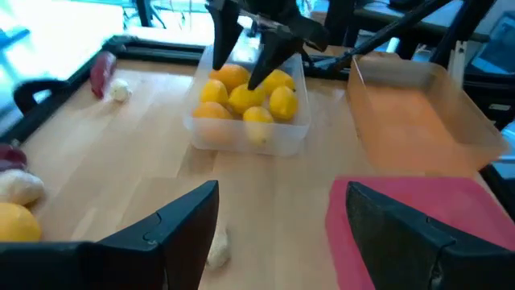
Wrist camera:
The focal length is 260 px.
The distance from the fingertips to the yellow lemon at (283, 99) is 34 cm.
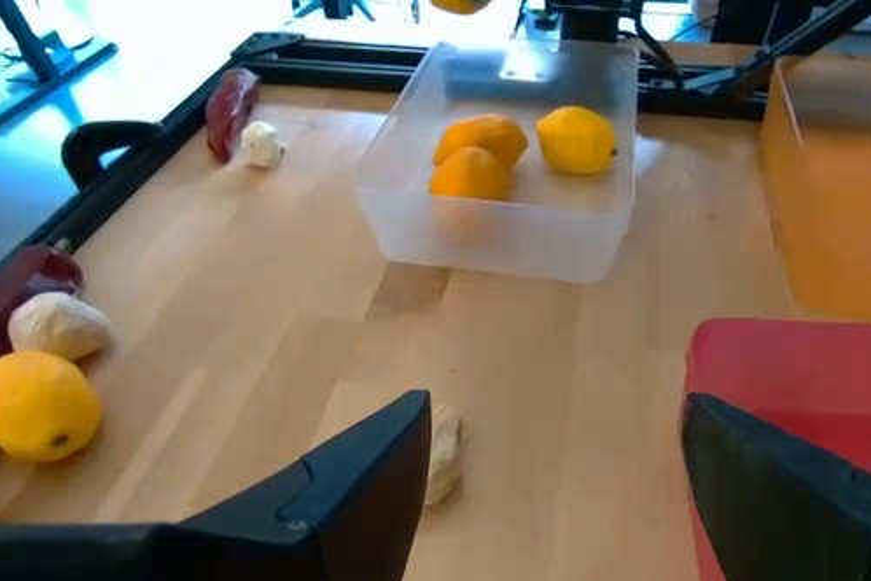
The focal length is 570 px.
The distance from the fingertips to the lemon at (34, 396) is 31 cm.
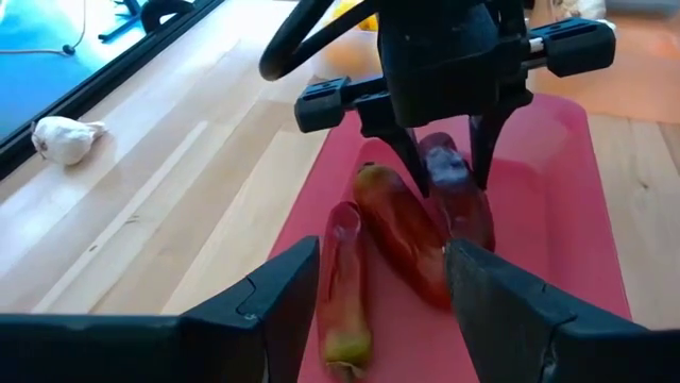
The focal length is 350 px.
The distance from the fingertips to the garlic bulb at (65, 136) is 36 cm.
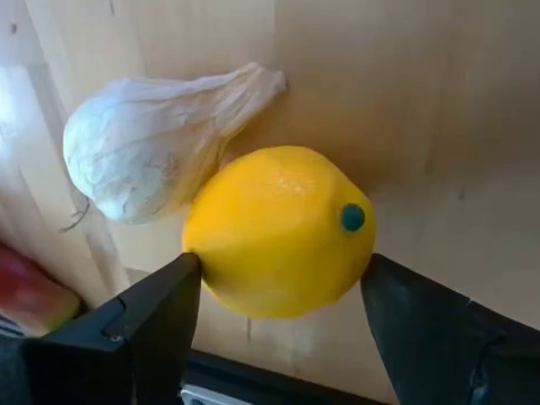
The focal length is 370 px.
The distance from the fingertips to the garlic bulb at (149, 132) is 6 cm.
